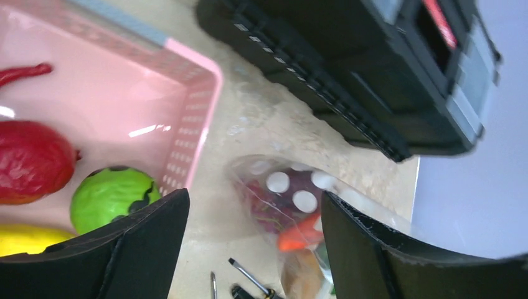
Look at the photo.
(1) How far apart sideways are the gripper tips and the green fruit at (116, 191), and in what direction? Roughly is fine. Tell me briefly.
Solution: 130 millimeters left, approximately.
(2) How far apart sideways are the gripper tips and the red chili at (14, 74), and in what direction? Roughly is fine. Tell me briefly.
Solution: 220 millimeters left, approximately.
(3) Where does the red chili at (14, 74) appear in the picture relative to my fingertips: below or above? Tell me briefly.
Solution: In the picture, the red chili at (14, 74) is above the fingertips.
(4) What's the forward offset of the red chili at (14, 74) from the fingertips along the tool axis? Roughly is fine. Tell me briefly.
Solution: Roughly 129 millimeters.
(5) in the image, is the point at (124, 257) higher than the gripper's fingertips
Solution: No.
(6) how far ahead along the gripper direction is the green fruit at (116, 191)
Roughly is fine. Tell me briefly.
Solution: The green fruit at (116, 191): 53 millimeters.
